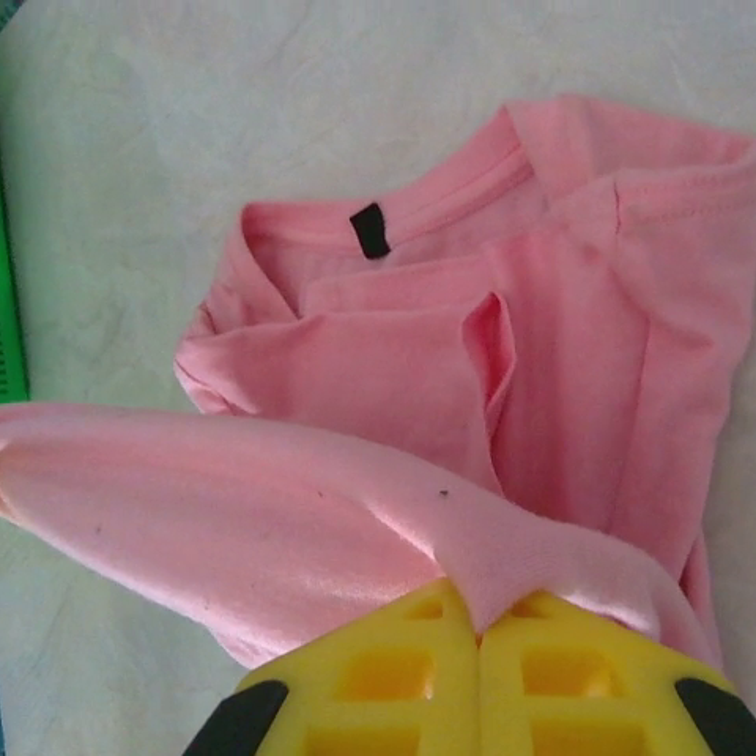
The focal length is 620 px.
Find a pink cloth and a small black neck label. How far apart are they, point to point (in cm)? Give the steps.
Pink cloth: at (544, 339), depth ~ 20.7 cm
Small black neck label: at (369, 221), depth ~ 24.9 cm
Offset in the image plane ~ 8.2 cm
Depth offset = 24.9 - 20.7 = 4.2 cm
Total distance = sqrt(offset in the image plane**2 + depth offset**2) = sqrt(8.2**2 + 4.2**2) = 9.2 cm
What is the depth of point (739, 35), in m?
0.173
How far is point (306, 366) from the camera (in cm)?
25.2
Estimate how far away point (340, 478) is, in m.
0.130
